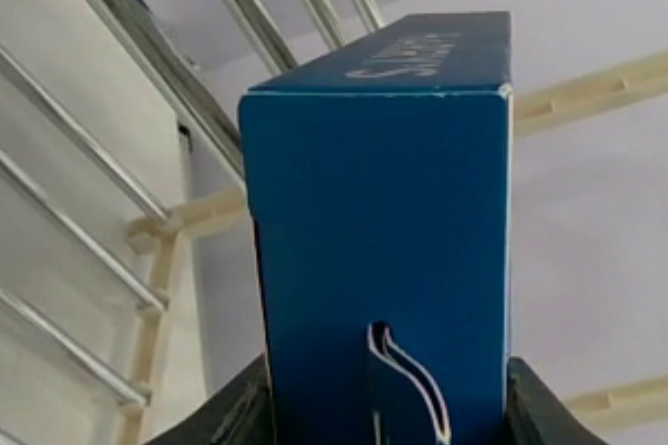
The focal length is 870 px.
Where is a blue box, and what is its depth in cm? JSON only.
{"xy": [377, 147], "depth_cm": 10.4}
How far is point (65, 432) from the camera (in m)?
0.404
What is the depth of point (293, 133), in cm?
10.4
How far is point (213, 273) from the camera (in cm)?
61.1
